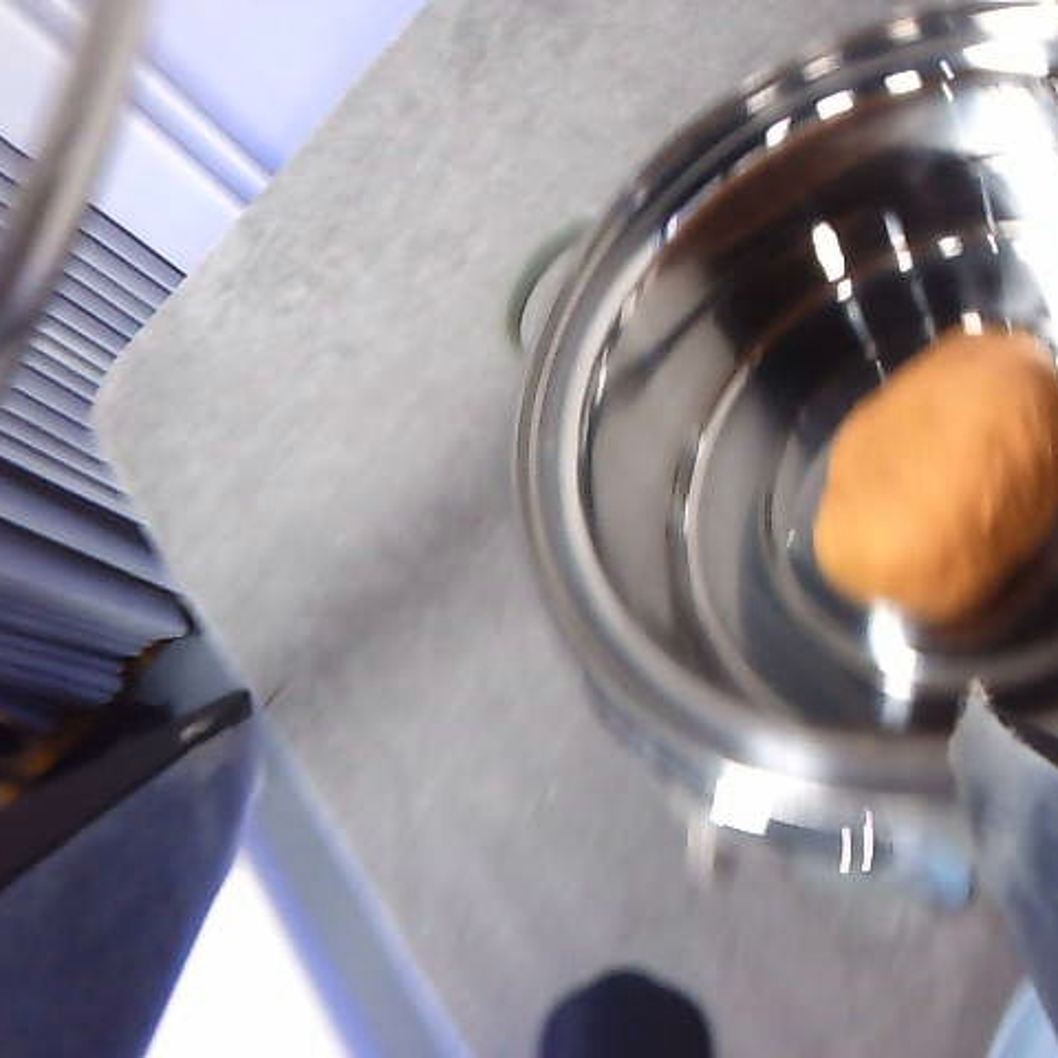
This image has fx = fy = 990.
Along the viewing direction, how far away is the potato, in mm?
276 mm
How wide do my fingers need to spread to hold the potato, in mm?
89 mm
